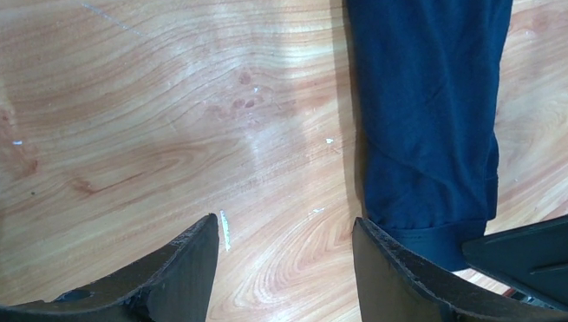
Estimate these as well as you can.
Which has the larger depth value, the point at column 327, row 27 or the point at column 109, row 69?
point at column 327, row 27
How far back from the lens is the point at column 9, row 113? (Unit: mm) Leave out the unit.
127
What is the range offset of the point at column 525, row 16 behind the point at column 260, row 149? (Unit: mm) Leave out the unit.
73
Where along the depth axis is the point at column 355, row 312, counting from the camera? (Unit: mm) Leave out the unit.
256
